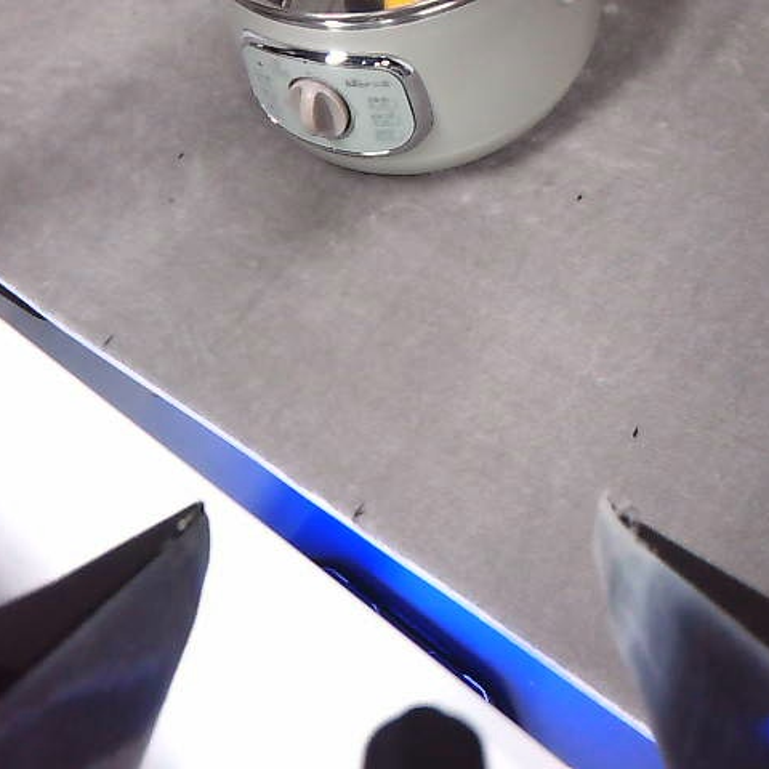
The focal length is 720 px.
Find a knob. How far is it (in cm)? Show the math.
Pixel: (326, 116)
Endpoints: (304, 79), (338, 137)
Size in the image = sqrt((338 - 304)**2 + (137 - 79)**2) = 67 px
True size ~ 3.8 cm
Depth = focal length * true size / size in the image = 720 * 3.8 / 67 = 40.8 cm
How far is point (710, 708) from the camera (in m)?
0.06
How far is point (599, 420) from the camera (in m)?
0.41
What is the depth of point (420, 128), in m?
0.42
